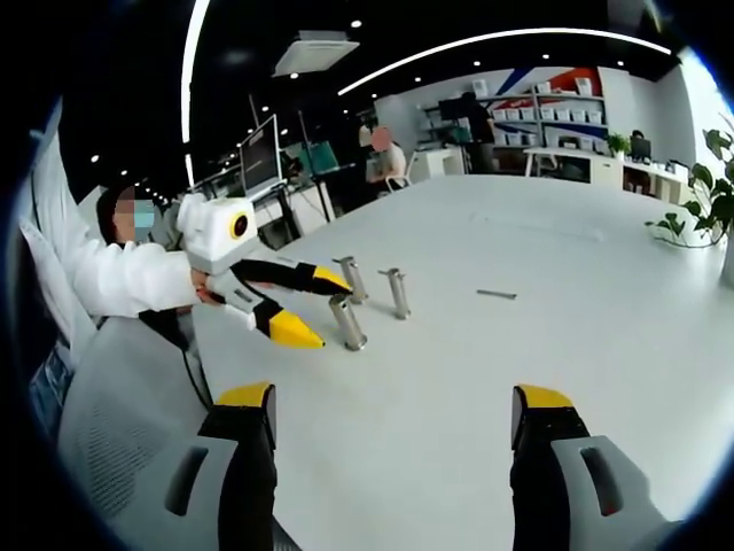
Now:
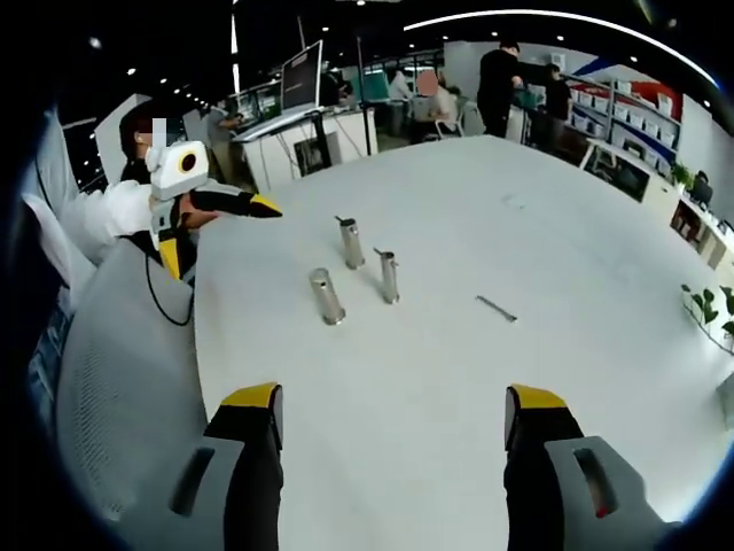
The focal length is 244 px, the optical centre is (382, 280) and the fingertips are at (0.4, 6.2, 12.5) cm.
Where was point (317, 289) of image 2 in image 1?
[338, 315]
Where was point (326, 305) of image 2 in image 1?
[348, 332]
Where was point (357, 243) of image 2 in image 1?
[358, 280]
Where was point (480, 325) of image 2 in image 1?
[488, 309]
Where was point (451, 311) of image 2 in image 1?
[459, 308]
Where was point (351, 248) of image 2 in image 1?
[354, 285]
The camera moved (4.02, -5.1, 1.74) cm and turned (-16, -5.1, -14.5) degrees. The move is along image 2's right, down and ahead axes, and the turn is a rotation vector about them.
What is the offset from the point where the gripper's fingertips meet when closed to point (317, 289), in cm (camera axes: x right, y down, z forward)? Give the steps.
In image 1: (338, 315)
Lens distortion: small
Corrected for the turn = (338, 315) rotated by (16, 5.1, 14.5) degrees = (361, 238)
Shift in y = 238 - 289 = -51 px
Pixels from centre = 238 - 280 = -42 px
Depth = (focal length * move down - pixels from centre * move ahead) / shift = (244 * (-5.1) - (-42) * 1.74) / (-51) = (-1244.4 - (-73.08)) / (-51) = -1171.32 / (-51) = 23.0 cm
Right of the camera: about -6.3 cm
Down from the camera: about 0.9 cm
From the fingertips = (right, down, depth) - fingertips = (-6.3, 0.9, 23.0) - (0.4, 6.2, 12.5) = (-6.7, -5.3, 10.5) cm
If I closed now, would that point be between the fingertips? no
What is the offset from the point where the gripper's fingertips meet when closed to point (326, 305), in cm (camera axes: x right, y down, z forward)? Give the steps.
In image 1: (348, 332)
Lens distortion: small
Corrected for the turn = (348, 332) rotated by (16, 5.1, 14.5) degrees = (367, 256)
Shift in y = 256 - 305 = -49 px
Pixels from centre = 256 - 280 = -24 px
Depth = (focal length * move down - pixels from centre * move ahead) / shift = (244 * (-5.1) - (-24) * 1.74) / (-49) = (-1244.4 - (-41.76)) / (-49) = -1202.64 / (-49) = 24.5 cm
Right of the camera: about -5.8 cm
Down from the camera: about 2.6 cm
From the fingertips = (right, down, depth) - fingertips = (-5.8, 2.6, 24.5) - (0.4, 6.2, 12.5) = (-6.2, -3.6, 12.0) cm
If I closed now, would that point be between the fingertips? no
